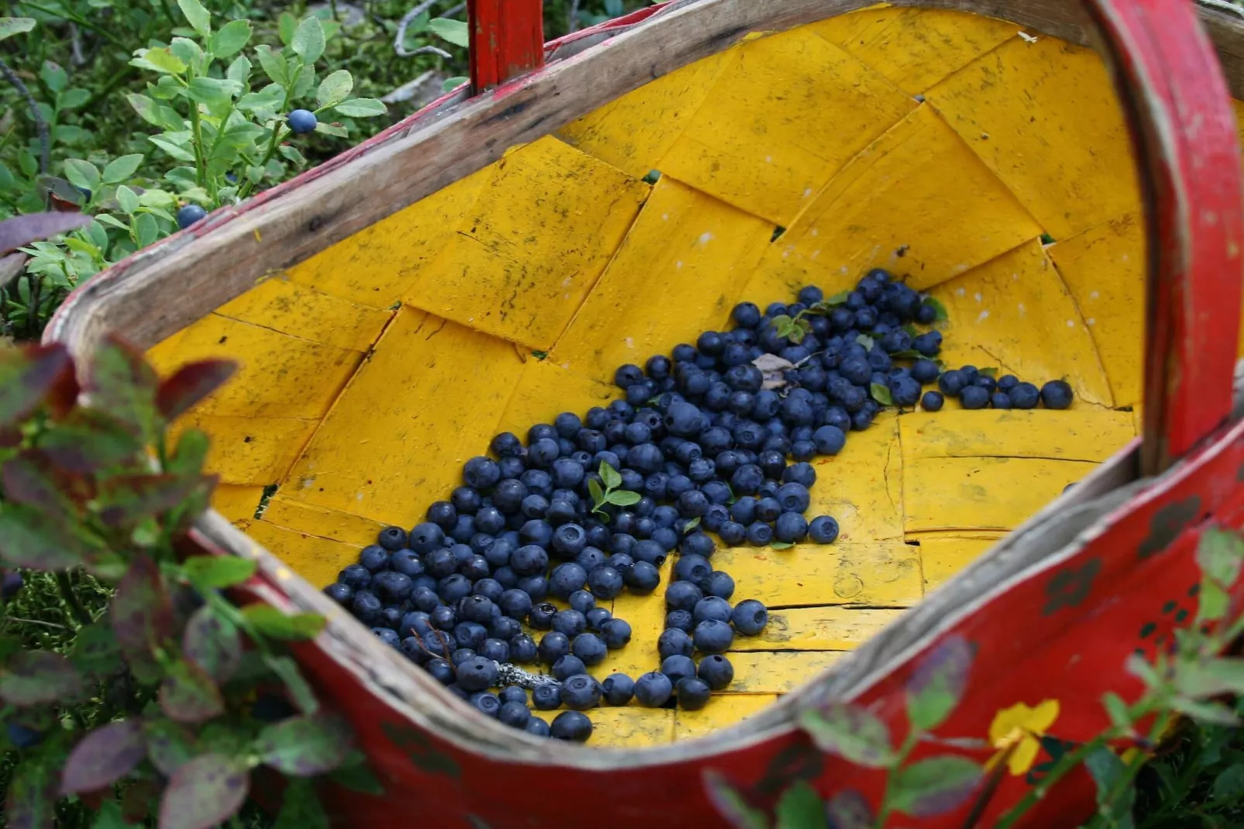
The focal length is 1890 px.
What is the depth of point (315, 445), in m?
0.483
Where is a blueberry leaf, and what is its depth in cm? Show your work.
Pixel: (850, 734)
Edges: (800, 713), (893, 755)
Size in pixels = √((893 - 800)² + (755 - 713)²) = 102 px
Physical size ≈ 1.6 cm
Depth = focal length × physical size / size in pixels = 1890 × 1.6 / 102 = 29.6 cm
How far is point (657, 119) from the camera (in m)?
0.518
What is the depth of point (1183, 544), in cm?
35.3
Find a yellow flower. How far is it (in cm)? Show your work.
Pixel: (1020, 734)
Edges: (991, 768), (1048, 700)
Size in pixels = √((1048 - 991)² + (768 - 700)²) = 89 px
Physical size ≈ 1.6 cm
Depth = focal length × physical size / size in pixels = 1890 × 1.6 / 89 = 34.0 cm
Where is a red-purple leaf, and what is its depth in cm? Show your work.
Pixel: (146, 496)
Edges: (100, 509), (211, 479)
Size in pixels = √((211 - 100)² + (509 - 479)²) = 115 px
Physical size ≈ 1.9 cm
Depth = focal length × physical size / size in pixels = 1890 × 1.9 / 115 = 31.2 cm
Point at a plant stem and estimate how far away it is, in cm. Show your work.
Pixel: (891, 775)
Edges: (876, 828), (913, 728)
Size in pixels = √((913 - 876)² + (828 - 728)²) = 107 px
Physical size ≈ 1.7 cm
Depth = focal length × physical size / size in pixels = 1890 × 1.7 / 107 = 30.0 cm
